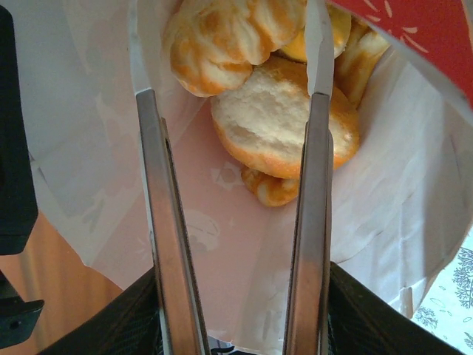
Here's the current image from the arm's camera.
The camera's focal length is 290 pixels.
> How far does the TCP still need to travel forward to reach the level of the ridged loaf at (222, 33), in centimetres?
approx. 12.7 cm
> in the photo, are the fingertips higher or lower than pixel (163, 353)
higher
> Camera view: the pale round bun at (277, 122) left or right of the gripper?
right
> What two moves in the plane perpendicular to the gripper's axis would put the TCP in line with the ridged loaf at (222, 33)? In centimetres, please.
left 1.2 cm, then up 7.3 cm
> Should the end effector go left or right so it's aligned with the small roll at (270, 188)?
right
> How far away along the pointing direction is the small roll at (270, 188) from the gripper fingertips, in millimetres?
approx. 149 mm
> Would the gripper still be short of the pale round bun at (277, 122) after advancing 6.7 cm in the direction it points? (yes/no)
yes
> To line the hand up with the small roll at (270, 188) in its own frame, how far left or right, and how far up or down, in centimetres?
right 2.6 cm, then down 4.8 cm
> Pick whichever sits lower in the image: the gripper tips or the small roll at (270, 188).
the gripper tips
